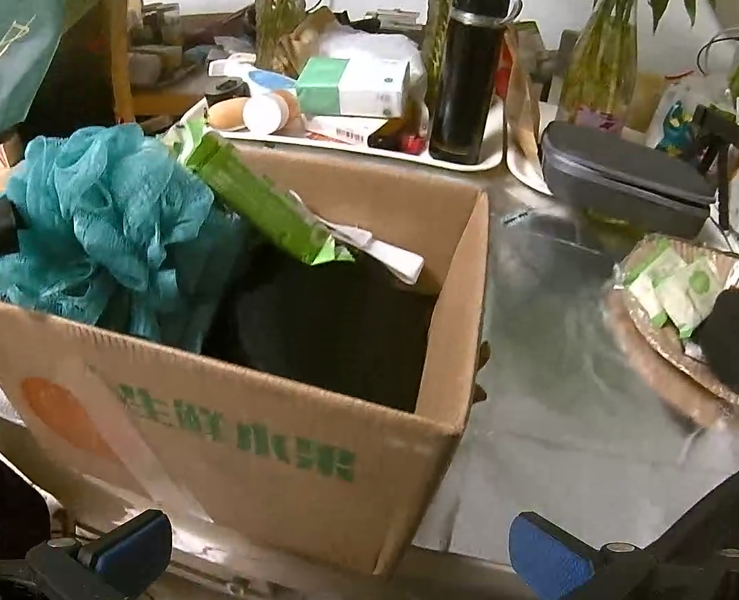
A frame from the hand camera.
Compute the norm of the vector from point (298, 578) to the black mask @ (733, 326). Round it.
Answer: 45 centimetres
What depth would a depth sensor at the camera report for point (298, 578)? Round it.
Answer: 29 centimetres
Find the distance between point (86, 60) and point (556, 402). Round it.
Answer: 89 centimetres
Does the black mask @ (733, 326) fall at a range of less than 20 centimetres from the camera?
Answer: No
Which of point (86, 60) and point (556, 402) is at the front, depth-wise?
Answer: Point (556, 402)
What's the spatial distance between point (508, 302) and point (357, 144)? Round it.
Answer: 30 centimetres
